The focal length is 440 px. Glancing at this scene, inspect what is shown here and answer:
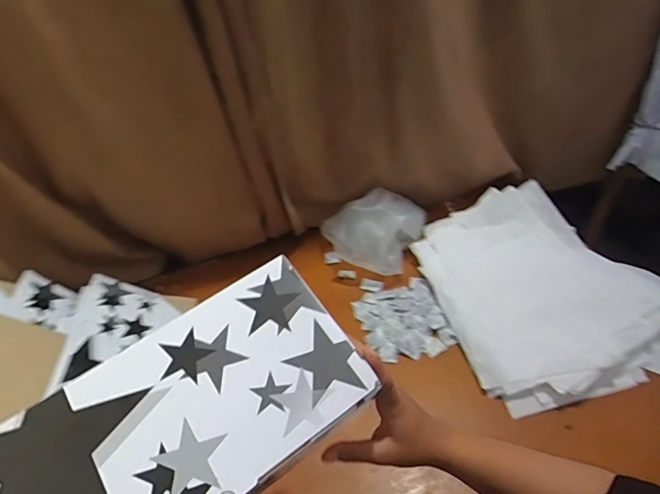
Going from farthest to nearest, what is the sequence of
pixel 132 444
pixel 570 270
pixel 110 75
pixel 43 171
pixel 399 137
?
1. pixel 399 137
2. pixel 570 270
3. pixel 43 171
4. pixel 110 75
5. pixel 132 444

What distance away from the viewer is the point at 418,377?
735 mm

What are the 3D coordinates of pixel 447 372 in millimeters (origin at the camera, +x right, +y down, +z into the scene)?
(195, 209, 738)

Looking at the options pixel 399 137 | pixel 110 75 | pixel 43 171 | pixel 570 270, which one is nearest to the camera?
pixel 110 75

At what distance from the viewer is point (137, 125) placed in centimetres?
72.8

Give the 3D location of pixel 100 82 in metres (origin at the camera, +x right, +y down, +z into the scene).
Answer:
(-0.337, -0.242, 0.653)

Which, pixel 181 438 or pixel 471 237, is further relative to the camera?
pixel 471 237

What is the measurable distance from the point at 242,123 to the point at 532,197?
1.872 feet

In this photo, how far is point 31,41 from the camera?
58.9 centimetres

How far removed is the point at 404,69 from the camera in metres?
0.776

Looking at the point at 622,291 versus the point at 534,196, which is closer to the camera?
the point at 622,291

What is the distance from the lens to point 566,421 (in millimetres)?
663

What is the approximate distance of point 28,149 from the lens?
71.5 centimetres

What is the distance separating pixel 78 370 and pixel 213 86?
518 millimetres

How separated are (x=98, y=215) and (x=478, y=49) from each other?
0.907m

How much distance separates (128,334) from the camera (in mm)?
823

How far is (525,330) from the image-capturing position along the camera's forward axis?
29.54 inches

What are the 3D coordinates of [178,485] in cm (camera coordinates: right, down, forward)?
(-10.8, 17.1, 31.7)

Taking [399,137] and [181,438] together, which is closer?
[181,438]

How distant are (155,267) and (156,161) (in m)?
0.294

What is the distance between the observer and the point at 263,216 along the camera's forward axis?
3.087ft

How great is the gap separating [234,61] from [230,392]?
0.527 m

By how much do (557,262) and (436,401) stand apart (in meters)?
0.362
